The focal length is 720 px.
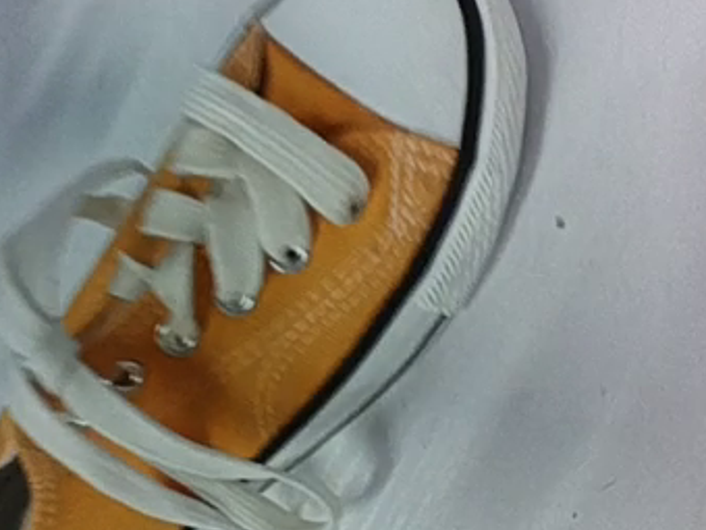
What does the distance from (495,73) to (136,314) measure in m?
0.10

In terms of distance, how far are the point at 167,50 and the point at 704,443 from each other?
21.0cm

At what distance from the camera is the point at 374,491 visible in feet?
0.61

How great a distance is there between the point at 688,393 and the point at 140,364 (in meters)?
0.13

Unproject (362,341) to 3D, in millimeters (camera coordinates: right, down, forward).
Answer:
(2, 17, 163)

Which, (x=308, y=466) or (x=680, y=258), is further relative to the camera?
(x=308, y=466)

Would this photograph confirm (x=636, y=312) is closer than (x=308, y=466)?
Yes

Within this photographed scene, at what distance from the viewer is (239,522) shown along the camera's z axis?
16.4 centimetres

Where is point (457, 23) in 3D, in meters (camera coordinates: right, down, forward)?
(0.025, -0.055, 0.159)

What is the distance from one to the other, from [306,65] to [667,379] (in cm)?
11.3

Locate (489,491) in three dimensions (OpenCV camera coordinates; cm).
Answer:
(3.6, 5.7, 17.4)

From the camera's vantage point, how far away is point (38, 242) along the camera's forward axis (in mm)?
151

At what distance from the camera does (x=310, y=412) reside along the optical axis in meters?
0.16

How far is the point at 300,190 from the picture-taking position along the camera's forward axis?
0.16 meters

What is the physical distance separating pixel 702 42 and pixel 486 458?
0.394 feet

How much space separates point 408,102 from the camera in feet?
0.52

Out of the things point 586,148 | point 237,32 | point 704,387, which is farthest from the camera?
point 237,32

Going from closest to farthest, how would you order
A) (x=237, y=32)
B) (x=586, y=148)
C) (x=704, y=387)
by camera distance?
(x=704, y=387)
(x=586, y=148)
(x=237, y=32)

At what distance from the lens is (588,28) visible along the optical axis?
180 millimetres

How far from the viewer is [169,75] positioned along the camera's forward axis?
23.9 cm

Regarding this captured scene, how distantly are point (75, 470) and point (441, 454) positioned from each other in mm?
91

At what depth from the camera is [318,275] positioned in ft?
0.53

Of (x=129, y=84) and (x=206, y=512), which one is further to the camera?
(x=129, y=84)
